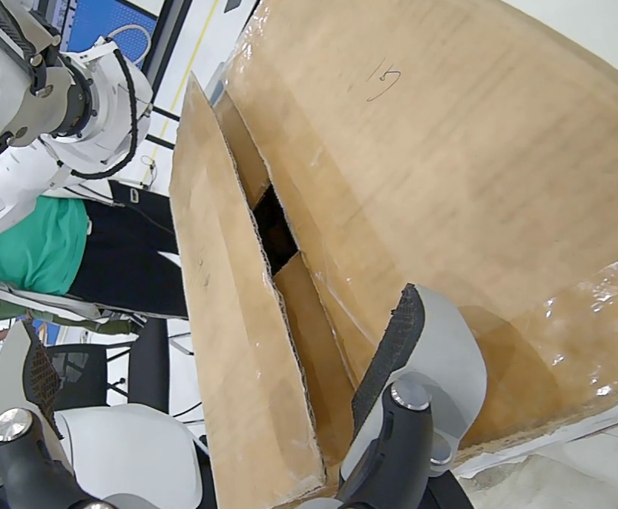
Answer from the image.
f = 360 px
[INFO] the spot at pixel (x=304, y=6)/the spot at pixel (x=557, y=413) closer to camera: The spot at pixel (x=557, y=413)
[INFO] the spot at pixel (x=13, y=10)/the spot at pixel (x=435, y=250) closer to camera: The spot at pixel (x=435, y=250)
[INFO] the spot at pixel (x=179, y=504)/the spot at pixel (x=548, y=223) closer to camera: The spot at pixel (x=548, y=223)
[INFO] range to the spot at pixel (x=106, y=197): 79.4 cm
